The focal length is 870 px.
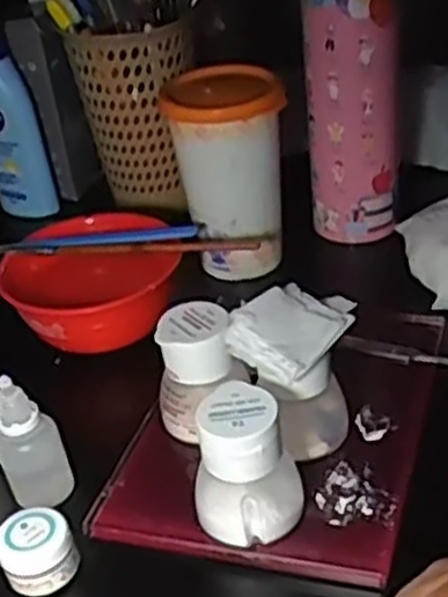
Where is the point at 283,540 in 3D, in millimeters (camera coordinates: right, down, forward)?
(27, 112, 394)

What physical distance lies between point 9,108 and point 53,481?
1.053ft

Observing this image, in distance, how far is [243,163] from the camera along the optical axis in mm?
547

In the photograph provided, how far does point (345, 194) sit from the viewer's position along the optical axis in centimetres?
60.3

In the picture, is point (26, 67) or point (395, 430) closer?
point (395, 430)

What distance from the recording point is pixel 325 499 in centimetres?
41.3

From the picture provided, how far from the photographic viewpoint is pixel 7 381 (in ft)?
1.362

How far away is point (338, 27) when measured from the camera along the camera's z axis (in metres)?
0.543

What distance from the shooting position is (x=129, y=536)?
41.3 centimetres

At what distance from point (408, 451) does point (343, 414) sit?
1.61 inches

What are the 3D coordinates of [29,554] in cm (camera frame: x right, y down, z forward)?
(-8.6, 11.4, 38.9)

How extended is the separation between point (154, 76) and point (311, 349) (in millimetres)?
292

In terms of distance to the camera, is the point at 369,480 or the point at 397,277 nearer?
the point at 369,480

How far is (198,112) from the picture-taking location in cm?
53.3

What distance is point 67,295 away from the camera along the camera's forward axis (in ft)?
1.898

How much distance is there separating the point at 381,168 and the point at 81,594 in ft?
1.112

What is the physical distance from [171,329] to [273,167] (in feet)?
0.571

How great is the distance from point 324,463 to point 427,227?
7.91 inches

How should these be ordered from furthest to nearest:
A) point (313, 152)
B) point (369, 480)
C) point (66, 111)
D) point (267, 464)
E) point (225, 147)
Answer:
1. point (66, 111)
2. point (313, 152)
3. point (225, 147)
4. point (369, 480)
5. point (267, 464)

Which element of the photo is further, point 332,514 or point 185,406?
point 185,406

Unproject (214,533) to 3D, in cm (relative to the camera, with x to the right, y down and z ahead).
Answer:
(-0.4, 10.9, 39.7)

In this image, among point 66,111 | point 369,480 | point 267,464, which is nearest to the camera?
point 267,464

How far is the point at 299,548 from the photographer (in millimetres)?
390
